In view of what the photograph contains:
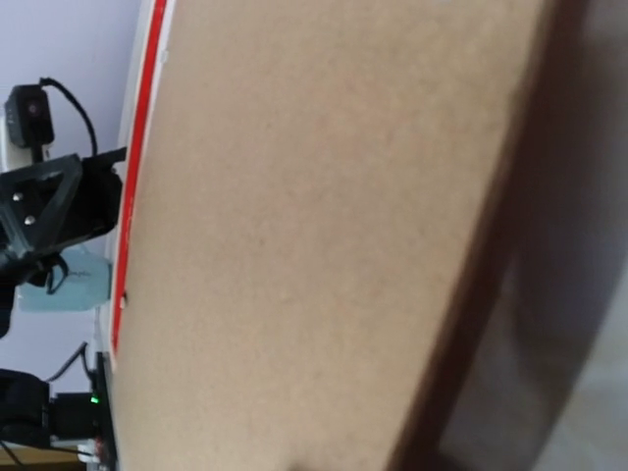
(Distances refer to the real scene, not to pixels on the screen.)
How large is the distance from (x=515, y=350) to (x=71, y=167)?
32.4 cm

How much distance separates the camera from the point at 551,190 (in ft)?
0.245

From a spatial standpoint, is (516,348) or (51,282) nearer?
(516,348)

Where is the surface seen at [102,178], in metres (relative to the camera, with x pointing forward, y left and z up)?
(0.419, 0.181, 0.051)

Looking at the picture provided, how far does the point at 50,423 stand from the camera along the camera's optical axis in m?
0.546

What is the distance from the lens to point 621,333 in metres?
0.063

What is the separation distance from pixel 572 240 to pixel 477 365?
29 mm

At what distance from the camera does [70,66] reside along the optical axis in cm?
61.4

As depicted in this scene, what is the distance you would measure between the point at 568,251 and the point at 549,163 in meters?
0.015

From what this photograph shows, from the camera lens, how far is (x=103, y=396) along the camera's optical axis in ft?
1.964

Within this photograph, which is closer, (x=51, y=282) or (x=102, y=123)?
(x=51, y=282)

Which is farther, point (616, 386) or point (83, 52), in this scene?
point (83, 52)

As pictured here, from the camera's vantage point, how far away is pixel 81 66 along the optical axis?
621 mm

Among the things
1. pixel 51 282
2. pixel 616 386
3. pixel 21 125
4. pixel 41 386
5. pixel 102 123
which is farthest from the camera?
pixel 102 123

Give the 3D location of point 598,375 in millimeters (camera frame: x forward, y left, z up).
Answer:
(65, -42, -20)

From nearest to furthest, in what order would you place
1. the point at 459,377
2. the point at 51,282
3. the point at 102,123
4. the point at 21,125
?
the point at 459,377, the point at 21,125, the point at 51,282, the point at 102,123

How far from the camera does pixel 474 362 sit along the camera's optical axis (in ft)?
0.285

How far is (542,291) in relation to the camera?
75mm

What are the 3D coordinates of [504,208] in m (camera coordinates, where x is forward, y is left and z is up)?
(0.083, -0.034, 0.005)

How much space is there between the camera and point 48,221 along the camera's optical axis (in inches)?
13.26

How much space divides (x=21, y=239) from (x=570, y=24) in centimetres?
36.6

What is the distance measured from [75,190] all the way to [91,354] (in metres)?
0.522

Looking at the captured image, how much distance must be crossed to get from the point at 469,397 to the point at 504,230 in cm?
3.1
